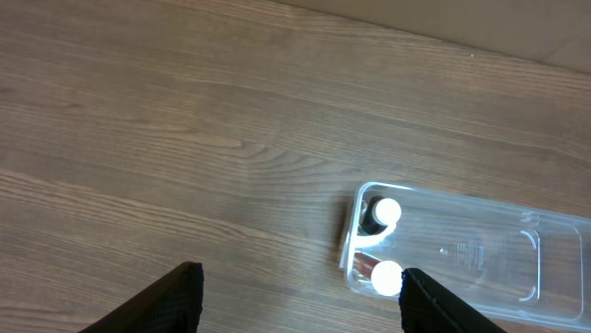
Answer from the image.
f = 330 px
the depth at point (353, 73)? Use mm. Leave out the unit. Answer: 535
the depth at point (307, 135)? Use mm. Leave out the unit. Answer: 508
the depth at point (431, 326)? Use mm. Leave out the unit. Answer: 74
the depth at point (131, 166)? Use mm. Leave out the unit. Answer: 484
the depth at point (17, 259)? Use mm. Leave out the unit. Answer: 450
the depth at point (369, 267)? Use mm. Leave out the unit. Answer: 352
